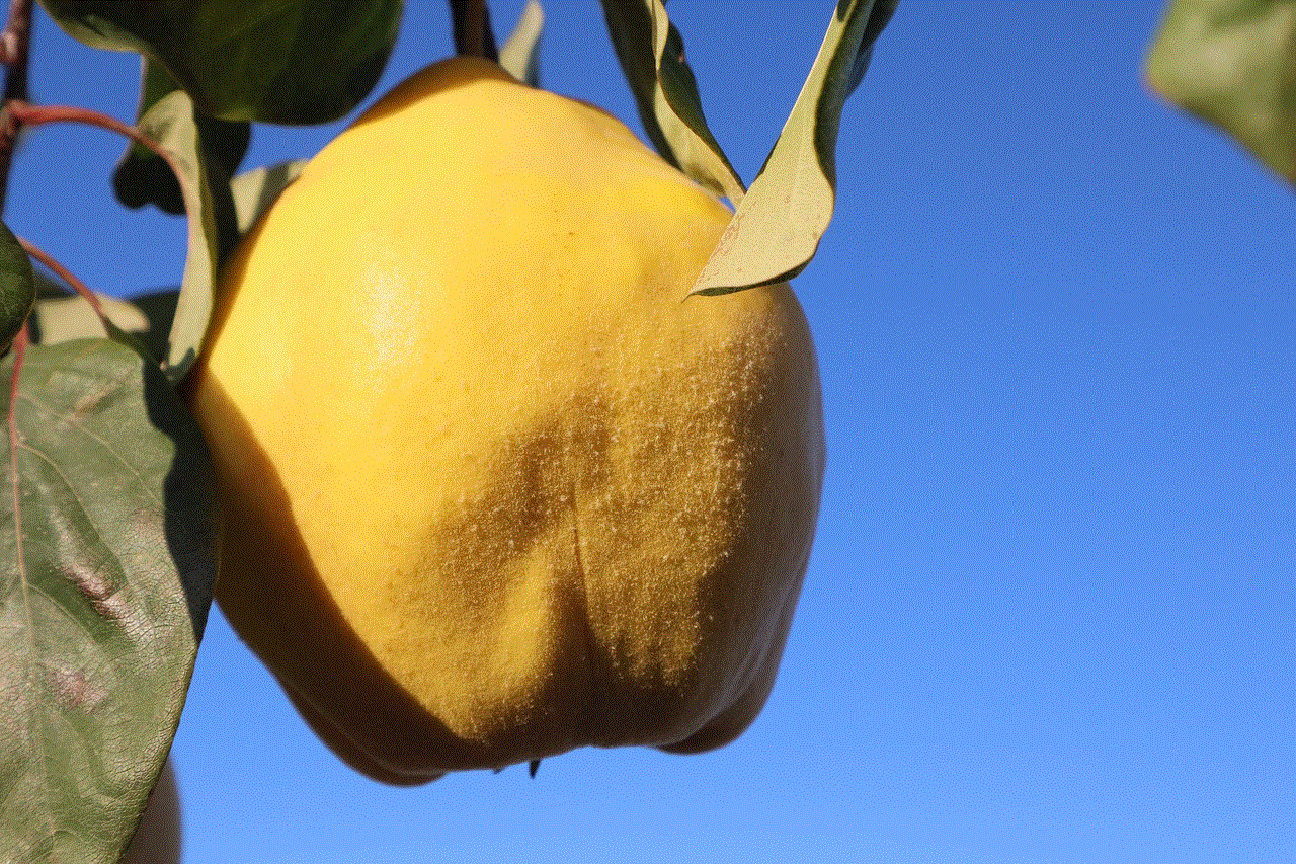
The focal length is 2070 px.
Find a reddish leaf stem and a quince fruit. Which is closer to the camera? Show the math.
Reddish leaf stem: at (88, 120), depth ≈ 31.8 cm
Quince fruit: at (505, 443), depth ≈ 26.1 cm
Depths: 26.1 < 31.8
Closer to the camera: quince fruit
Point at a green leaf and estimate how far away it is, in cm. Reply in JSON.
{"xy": [201, 226], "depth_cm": 29.8}
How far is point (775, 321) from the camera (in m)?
0.28
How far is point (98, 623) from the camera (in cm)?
26.8
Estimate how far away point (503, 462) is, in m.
0.26
